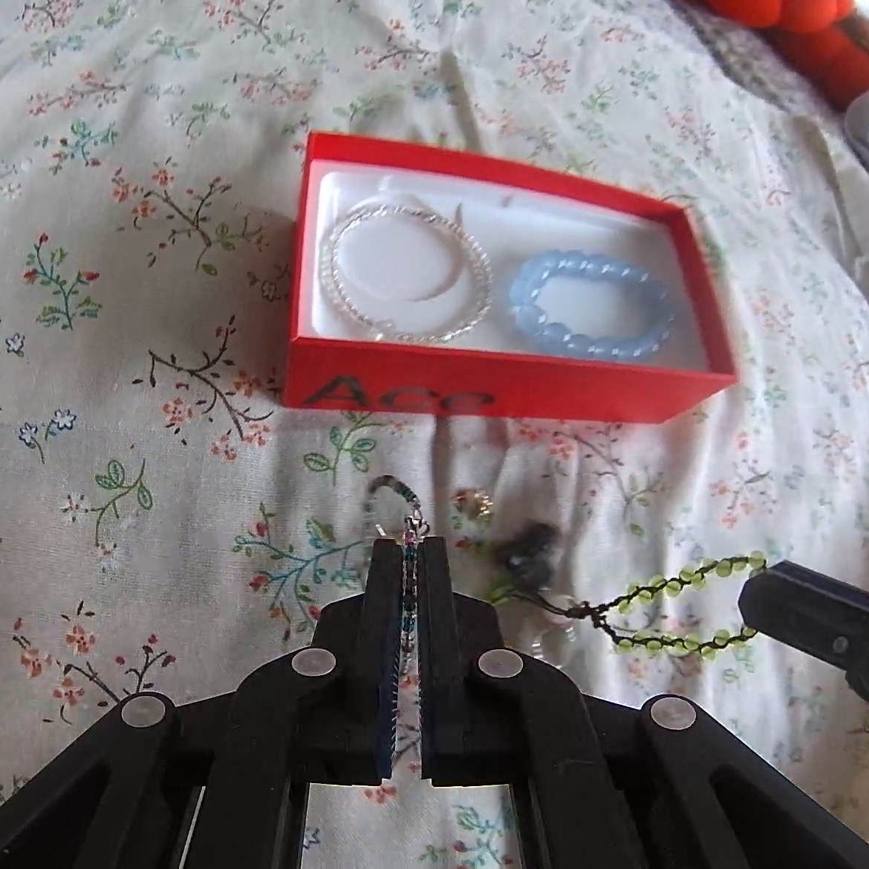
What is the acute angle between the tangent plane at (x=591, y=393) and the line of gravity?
1°
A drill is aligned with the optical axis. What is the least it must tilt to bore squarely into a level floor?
26°
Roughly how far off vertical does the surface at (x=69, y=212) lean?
90°
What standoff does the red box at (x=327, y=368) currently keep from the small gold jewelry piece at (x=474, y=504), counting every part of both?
29 millimetres
